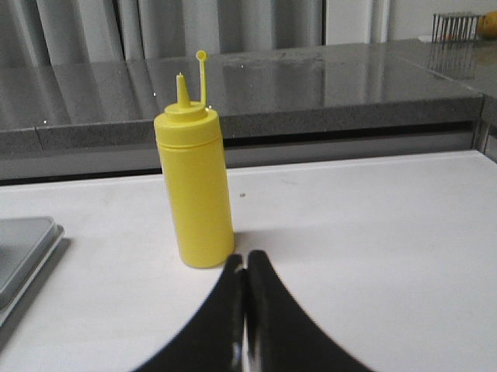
Is the gripper pointing at the tall yellow plastic squeeze bottle tightly enough, meaning within 3 cm?
No
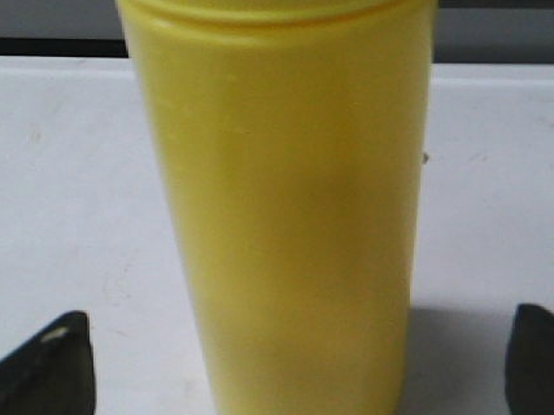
Is the gripper pointing at the tall yellow plastic squeeze bottle tightly enough, meaning within 4 cm?
No
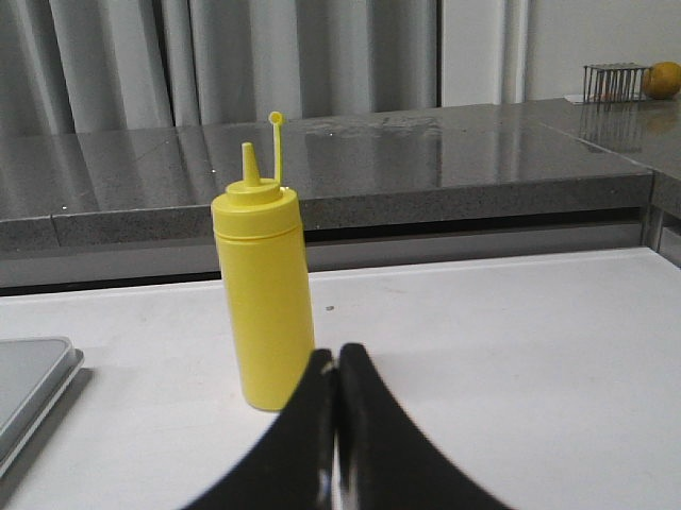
Is the gripper pointing at the tall yellow plastic squeeze bottle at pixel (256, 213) tightly enough, meaning within 2 cm?
No
